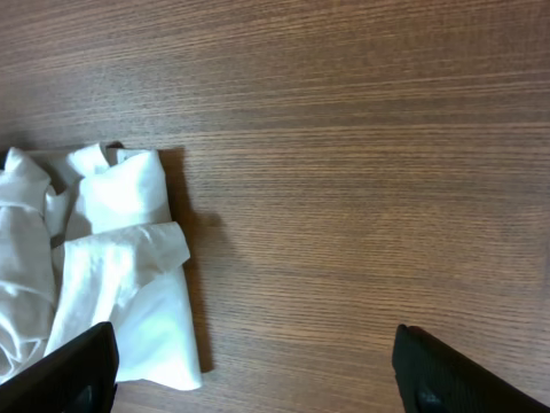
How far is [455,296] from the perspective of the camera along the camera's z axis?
232 millimetres

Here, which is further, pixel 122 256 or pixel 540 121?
pixel 122 256

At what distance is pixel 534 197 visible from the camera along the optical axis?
0.210m

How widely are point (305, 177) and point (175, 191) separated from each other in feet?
0.314

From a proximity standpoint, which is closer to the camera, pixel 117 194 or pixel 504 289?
pixel 504 289

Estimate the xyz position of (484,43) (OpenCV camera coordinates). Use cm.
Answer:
(11.2, -8.8, 20.1)

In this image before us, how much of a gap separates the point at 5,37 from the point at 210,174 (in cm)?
20.0

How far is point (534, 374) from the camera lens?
0.229 m

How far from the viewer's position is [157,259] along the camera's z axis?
0.246m

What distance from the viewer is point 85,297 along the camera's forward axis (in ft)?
0.789

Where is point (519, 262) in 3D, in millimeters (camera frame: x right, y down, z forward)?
(142, 32, 218)

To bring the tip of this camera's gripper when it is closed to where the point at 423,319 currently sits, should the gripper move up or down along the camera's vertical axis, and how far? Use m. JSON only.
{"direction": "down", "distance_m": 0.038}

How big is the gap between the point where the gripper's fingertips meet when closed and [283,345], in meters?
0.188

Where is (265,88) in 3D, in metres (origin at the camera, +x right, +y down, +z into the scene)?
(-0.006, -0.075, 0.236)

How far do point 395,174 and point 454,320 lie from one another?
99mm

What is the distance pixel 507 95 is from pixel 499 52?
0.023 metres

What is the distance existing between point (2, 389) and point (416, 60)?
0.743 feet

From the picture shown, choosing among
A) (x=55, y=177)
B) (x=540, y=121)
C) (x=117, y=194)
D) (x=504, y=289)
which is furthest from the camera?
(x=55, y=177)

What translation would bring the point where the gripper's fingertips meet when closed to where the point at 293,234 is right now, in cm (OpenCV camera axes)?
(1.6, -1.6, 15.6)

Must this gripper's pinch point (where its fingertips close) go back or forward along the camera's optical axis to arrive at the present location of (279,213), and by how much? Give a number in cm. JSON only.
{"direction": "forward", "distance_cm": 15.6}

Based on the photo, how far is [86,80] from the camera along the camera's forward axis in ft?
0.882

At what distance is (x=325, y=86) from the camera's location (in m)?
0.226

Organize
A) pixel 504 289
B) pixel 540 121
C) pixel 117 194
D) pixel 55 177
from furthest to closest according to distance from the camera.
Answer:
pixel 55 177, pixel 117 194, pixel 504 289, pixel 540 121

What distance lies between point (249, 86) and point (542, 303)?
219 millimetres

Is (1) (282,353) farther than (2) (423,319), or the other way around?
(1) (282,353)

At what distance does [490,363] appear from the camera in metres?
0.235

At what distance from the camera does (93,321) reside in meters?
0.244
